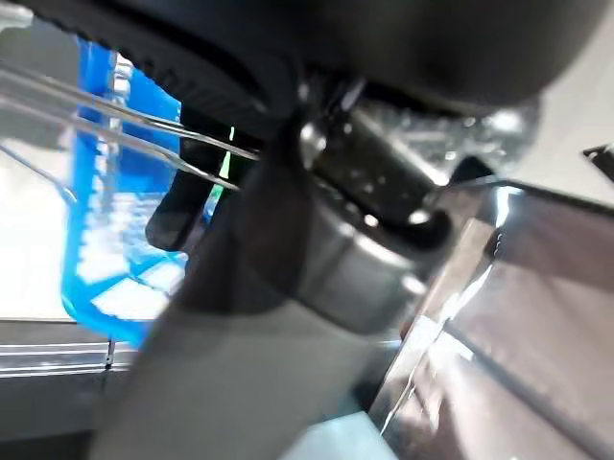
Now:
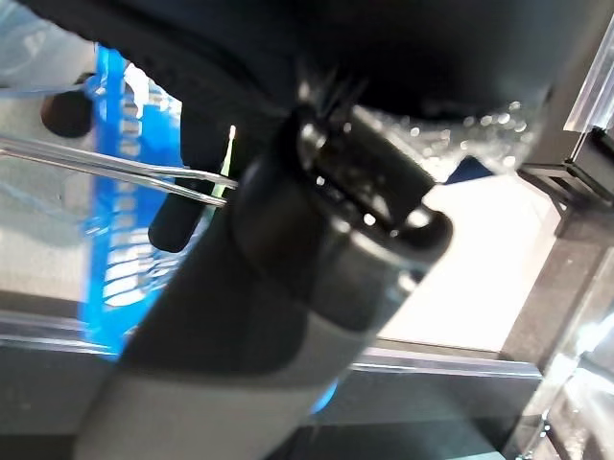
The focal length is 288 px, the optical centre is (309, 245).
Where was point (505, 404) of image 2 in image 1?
[363, 371]
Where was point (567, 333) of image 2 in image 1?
[427, 303]
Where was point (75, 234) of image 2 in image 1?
out of view
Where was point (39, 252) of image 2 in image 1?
out of view
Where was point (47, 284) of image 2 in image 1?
out of view
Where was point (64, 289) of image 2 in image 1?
out of view
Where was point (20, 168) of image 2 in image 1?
out of view
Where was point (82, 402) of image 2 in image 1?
out of view
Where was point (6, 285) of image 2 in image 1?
out of view
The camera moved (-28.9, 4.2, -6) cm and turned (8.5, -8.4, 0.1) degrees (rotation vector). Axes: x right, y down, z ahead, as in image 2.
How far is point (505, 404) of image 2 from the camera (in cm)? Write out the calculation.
Same point in image 1: (363, 371)
Lens distortion: small
Corrected for the turn = (363, 371) rotated by (-8.5, 8.4, -0.1) degrees = (415, 433)
Disparity in x = 415 - 505 = -90 px
Pixels from centre = 415 - 309 = 106 px
Depth = (focal length × move right - pixels from centre × move ahead) / disparity = (288 × (-28.9) - 106 × (-6)) / (-90) = (-8323.2 - (-636)) / (-90) = -7687.2 / (-90) = 85.4 cm
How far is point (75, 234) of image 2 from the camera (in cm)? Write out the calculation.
Same point in image 1: out of view, so can't triangulate
Depth ≈ 46.5 cm
